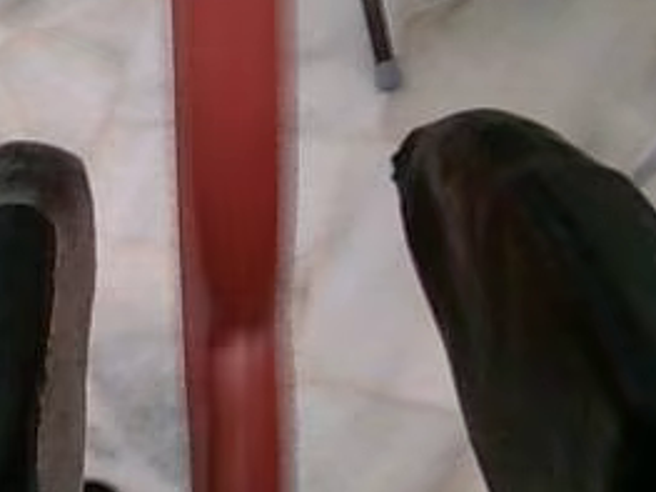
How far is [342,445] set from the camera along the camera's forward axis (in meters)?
0.882

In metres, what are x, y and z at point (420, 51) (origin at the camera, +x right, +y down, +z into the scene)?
(0.097, -0.212, 1.103)

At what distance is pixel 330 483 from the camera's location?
0.863m

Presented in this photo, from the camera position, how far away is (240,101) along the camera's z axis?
2.96 inches

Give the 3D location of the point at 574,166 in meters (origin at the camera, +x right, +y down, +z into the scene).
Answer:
(0.019, -0.007, 0.084)

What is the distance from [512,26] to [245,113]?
109.2 centimetres

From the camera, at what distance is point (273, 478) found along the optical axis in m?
0.087

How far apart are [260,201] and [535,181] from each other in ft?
0.070

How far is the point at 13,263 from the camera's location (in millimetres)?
71

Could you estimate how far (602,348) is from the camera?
0.067 metres

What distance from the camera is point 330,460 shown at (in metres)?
0.873

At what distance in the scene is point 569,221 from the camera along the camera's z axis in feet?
0.249

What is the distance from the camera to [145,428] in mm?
882

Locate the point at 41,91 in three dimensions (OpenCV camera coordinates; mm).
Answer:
(-315, -170, 1069)
